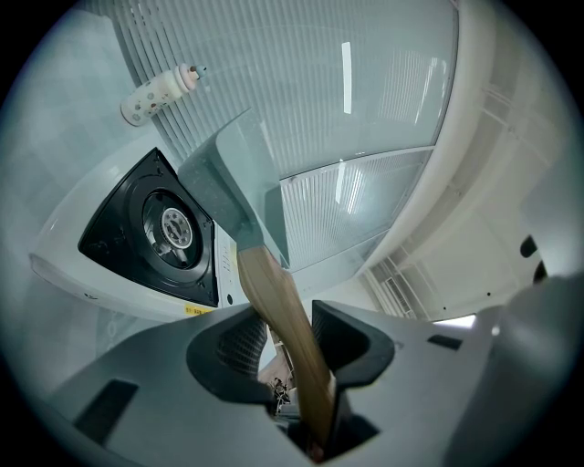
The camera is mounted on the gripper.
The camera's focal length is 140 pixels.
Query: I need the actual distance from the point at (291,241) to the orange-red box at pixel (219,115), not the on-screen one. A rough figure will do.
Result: Not found.
